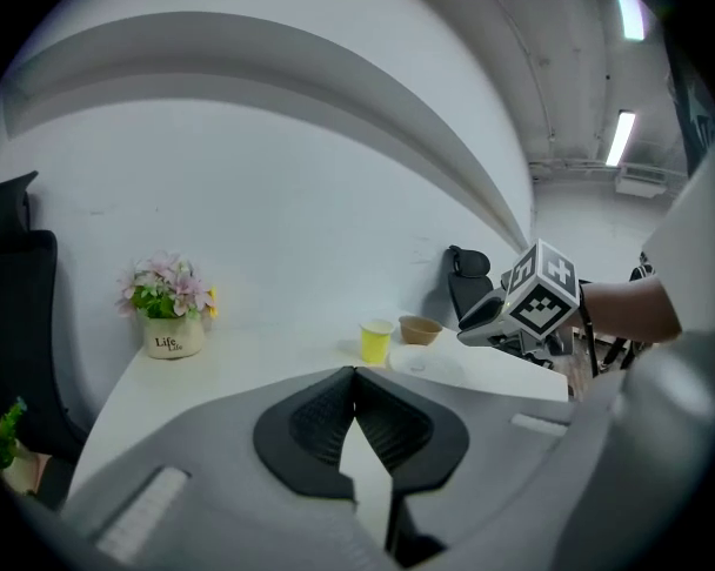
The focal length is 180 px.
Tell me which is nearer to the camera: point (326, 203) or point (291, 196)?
point (291, 196)

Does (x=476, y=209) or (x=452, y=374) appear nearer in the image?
(x=452, y=374)

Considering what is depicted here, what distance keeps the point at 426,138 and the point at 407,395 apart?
0.87m

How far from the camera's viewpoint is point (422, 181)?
67.4 cm

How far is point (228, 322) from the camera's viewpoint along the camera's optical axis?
0.38m

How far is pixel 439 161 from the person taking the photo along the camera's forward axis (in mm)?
717

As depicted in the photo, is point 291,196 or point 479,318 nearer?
point 479,318

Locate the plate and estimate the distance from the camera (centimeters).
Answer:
(429, 363), 34.3 centimeters

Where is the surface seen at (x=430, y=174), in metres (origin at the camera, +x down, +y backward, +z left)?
(-0.505, -0.698, -0.338)

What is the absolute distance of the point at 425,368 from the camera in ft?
1.07

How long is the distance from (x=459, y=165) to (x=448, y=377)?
968mm

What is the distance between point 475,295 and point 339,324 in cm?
73.1

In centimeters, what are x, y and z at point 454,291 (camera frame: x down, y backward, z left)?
(2.9, -71.7, -42.0)

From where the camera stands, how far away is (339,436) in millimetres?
86

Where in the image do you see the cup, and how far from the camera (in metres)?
(376, 340), 0.332 metres

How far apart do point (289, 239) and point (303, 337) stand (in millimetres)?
255

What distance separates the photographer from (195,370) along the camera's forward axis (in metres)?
0.23

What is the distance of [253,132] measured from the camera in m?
0.31

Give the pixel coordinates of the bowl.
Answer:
(420, 330)

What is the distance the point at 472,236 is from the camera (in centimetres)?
106.6
